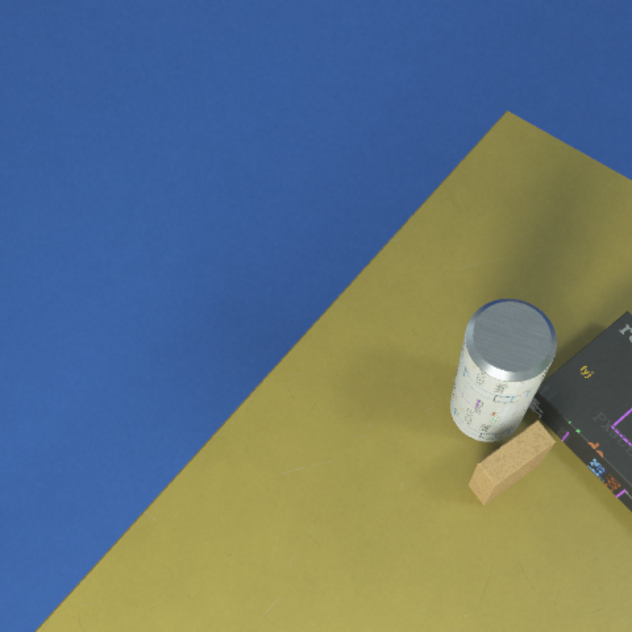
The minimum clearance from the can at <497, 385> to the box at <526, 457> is 11mm.
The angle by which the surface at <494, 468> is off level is 1 deg.
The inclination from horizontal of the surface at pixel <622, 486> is 89 deg.
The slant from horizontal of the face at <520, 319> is 0 deg.
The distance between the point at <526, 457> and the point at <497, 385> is 67mm.
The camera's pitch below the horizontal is 64 deg.
